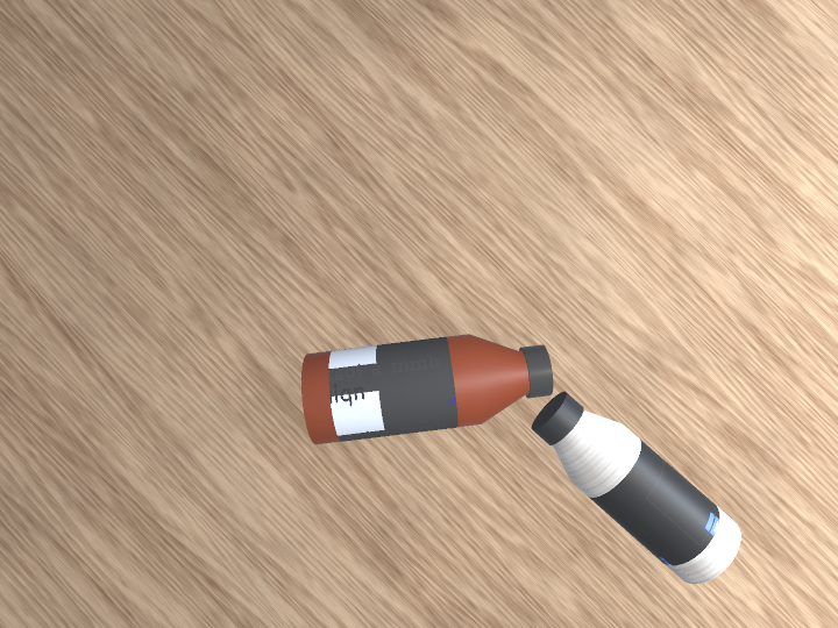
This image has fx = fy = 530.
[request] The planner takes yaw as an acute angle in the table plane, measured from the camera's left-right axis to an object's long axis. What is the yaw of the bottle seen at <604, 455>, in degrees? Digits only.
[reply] 41
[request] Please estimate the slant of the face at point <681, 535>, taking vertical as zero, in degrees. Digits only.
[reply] 77
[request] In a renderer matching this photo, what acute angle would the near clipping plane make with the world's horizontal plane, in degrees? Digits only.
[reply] 4
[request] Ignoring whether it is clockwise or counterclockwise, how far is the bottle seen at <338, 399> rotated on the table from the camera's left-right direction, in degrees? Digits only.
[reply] 7
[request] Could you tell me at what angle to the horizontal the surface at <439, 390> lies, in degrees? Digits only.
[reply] 5
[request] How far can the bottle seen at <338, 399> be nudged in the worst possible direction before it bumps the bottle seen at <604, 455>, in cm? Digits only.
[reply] 0.6
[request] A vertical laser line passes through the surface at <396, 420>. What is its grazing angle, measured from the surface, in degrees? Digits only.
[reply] 52
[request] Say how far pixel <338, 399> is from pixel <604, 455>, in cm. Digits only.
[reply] 14.8
